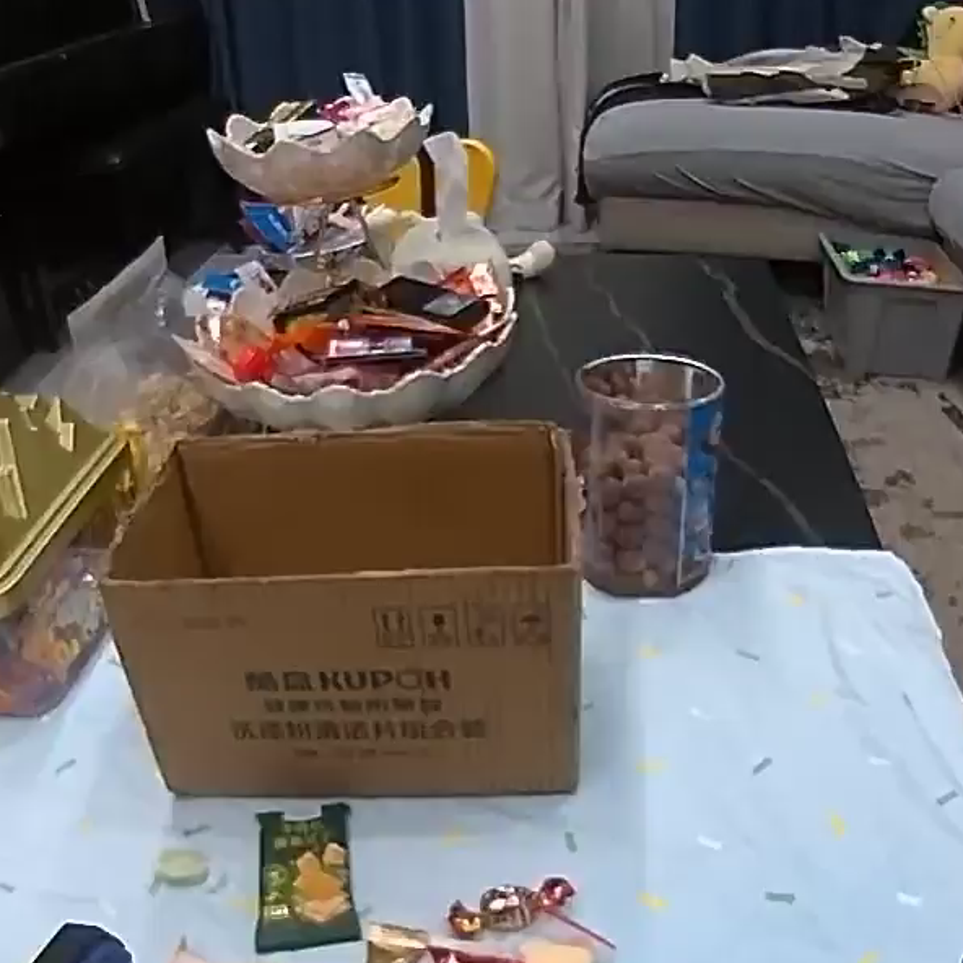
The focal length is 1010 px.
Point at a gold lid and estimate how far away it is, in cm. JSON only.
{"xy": [12, 472], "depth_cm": 57.5}
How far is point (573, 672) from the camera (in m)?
0.485
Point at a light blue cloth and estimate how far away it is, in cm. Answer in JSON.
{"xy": [789, 838], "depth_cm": 51.2}
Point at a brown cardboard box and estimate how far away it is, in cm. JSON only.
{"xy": [329, 610], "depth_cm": 45.5}
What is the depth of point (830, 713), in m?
0.583
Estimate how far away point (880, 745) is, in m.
0.560
